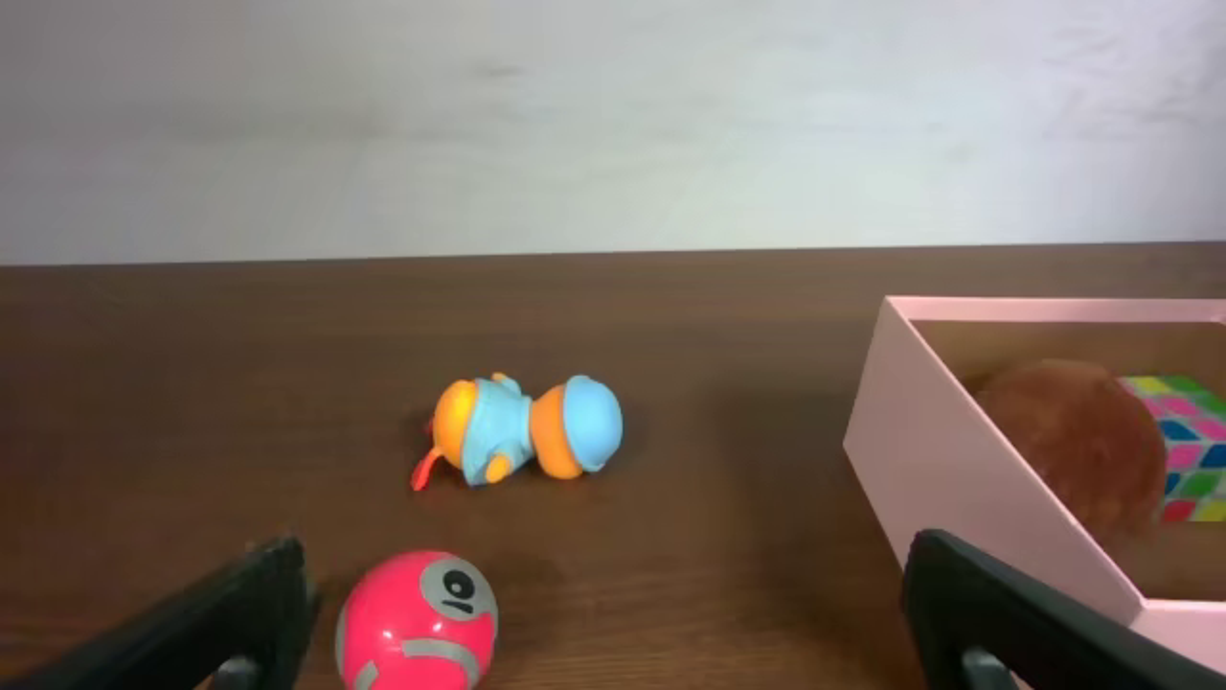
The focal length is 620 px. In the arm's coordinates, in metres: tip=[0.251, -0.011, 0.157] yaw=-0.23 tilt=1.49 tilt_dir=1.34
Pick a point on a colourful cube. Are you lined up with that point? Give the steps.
Colourful cube: pixel (1184, 409)
Where the gripper would land if lowered straight down: below the picture
Gap right in the picture ≈ 0.302 m
Gap up in the picture ≈ 0.197 m
Picture right, in the arm's axes = (cos(yaw), sin(yaw)) = (cos(-0.23), sin(-0.23)) = (0.974, -0.228)
Picture up, in the arm's axes = (-sin(yaw), cos(yaw)) = (0.228, 0.974)
Move = gap right · picture right + gap up · picture up = 0.302 · (0.974, -0.228) + 0.197 · (0.228, 0.974) = (0.339, 0.123) m
New position = tip + move = (0.251, -0.011) + (0.339, 0.123) = (0.590, 0.112) m
Length of the move = √(0.339² + 0.123²) = 0.361 m
Lined up (within 0.02 m)? 0.361 ≥ 0.02, so no
